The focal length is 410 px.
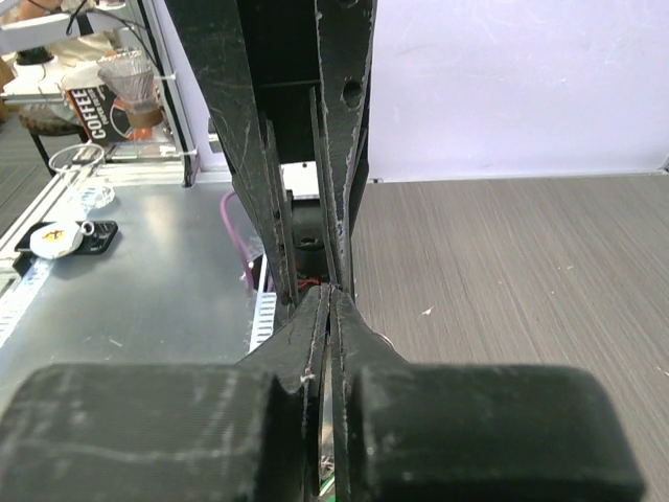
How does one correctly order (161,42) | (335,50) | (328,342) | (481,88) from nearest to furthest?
(328,342)
(335,50)
(161,42)
(481,88)

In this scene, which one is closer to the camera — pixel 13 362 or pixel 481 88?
pixel 13 362

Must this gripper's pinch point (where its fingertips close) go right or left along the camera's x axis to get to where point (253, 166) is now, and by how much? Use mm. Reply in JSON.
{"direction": "left", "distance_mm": 28}

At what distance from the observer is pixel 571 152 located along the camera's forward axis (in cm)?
83.3

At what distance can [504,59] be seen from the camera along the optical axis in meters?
0.708

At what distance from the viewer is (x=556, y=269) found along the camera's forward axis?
2.026 ft

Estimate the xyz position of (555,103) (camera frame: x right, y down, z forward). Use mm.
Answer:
(414, -278, 764)

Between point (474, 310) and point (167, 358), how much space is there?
0.412 m

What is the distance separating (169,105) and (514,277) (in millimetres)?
658

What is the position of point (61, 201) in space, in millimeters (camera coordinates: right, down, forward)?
(-526, -95, 776)

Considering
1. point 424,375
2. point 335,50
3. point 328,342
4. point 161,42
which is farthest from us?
point 161,42

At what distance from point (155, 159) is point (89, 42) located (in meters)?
0.392

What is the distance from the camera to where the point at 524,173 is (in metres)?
0.869

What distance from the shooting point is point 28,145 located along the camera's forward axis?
101.74 inches

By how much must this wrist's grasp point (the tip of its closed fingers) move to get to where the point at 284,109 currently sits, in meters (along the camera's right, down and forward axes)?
(-0.018, -0.075, 0.016)

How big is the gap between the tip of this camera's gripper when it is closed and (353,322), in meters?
0.042

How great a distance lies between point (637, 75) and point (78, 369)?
956mm

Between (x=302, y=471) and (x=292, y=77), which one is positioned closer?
(x=302, y=471)

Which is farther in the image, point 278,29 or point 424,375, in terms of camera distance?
point 278,29

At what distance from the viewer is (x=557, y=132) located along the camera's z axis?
804mm

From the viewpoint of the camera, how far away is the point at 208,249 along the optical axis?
668 mm

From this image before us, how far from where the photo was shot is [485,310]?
0.566 metres

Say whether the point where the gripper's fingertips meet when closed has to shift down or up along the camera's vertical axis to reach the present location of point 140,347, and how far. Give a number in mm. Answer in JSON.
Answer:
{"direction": "down", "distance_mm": 109}

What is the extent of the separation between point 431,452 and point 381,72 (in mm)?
767

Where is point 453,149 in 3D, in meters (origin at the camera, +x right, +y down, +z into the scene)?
(0.236, -0.205, 0.823)

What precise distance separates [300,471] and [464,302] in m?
0.549

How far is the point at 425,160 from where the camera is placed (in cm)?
84.0
